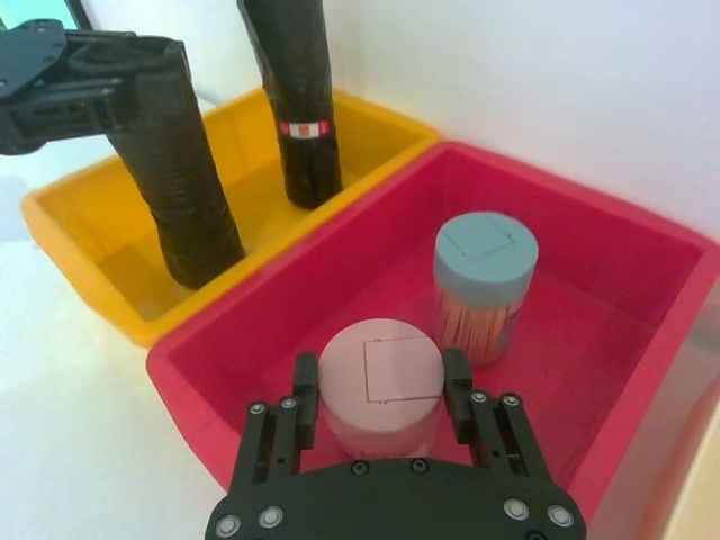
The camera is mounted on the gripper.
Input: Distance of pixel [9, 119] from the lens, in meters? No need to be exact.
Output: roughly 0.17m
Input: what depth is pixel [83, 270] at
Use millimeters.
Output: roughly 236mm
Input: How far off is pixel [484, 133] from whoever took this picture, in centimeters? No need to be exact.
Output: roughly 30cm
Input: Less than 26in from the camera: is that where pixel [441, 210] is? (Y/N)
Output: Y
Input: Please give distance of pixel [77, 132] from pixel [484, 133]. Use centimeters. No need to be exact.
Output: roughly 23cm
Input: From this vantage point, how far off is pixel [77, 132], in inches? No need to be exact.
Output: roughly 7in
